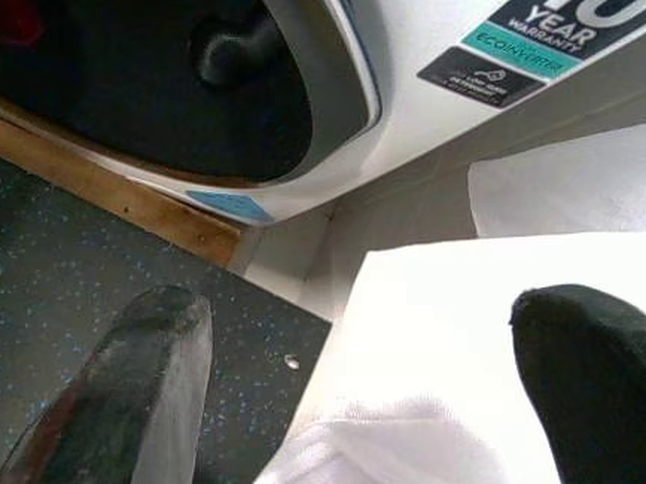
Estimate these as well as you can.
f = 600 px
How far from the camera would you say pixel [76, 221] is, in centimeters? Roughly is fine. 63 cm
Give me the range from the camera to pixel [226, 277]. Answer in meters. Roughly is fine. 0.68 m
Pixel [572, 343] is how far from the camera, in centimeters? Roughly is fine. 9 cm
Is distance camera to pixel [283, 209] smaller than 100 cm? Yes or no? yes
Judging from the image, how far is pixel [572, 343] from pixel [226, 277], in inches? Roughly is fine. 24 in
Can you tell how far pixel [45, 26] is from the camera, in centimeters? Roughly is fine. 54 cm
